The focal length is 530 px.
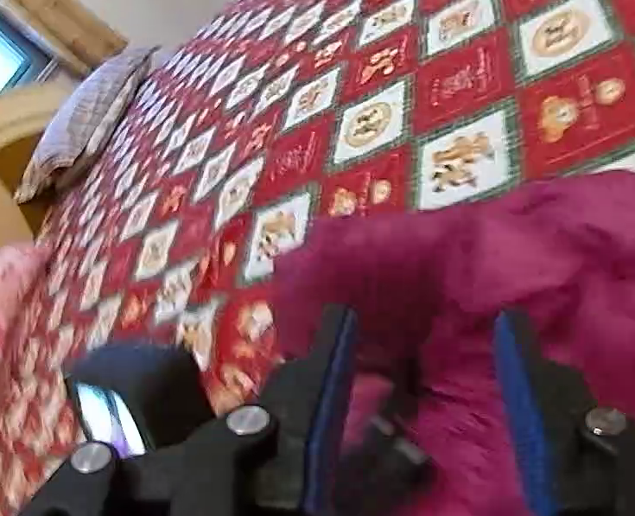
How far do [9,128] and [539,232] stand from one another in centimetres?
184.9

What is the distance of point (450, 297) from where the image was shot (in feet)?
0.753

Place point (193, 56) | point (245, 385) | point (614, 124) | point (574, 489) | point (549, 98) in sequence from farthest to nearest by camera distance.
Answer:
point (193, 56) → point (245, 385) → point (549, 98) → point (614, 124) → point (574, 489)

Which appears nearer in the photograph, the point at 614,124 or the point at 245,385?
the point at 614,124

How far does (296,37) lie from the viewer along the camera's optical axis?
78.7 cm

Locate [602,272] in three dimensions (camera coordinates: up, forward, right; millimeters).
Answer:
(-9, 197, 117)

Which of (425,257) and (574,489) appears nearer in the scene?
(574,489)

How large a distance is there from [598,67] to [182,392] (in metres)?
0.328

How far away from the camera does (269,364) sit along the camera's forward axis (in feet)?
1.318

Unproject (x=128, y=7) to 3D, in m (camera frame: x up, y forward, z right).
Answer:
(1.167, 2.273, -0.978)

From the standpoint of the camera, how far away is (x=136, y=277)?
71.8 cm

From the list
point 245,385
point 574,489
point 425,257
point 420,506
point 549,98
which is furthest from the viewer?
point 245,385

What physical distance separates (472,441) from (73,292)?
87.8cm

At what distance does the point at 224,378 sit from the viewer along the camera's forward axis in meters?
0.435

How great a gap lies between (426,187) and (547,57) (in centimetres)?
13.9

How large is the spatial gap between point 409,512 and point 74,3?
2.244 meters

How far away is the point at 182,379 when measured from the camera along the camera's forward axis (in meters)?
0.165

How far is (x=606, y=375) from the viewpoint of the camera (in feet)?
0.578

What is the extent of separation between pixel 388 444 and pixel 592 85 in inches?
10.54

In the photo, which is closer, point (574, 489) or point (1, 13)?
point (574, 489)

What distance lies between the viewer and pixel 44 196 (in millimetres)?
1633

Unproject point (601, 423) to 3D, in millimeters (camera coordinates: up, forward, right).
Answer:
(-27, 70, 42)

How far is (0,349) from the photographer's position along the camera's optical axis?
990 mm
